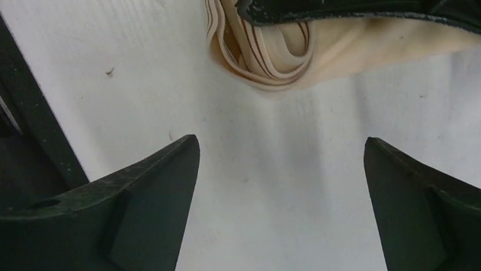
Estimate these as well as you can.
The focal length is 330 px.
After a 0.076m push forward along its pointing axis, is the end effector still shy of the cream fabric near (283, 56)? Write 1 for yes and 0 for no.
Answer: 0
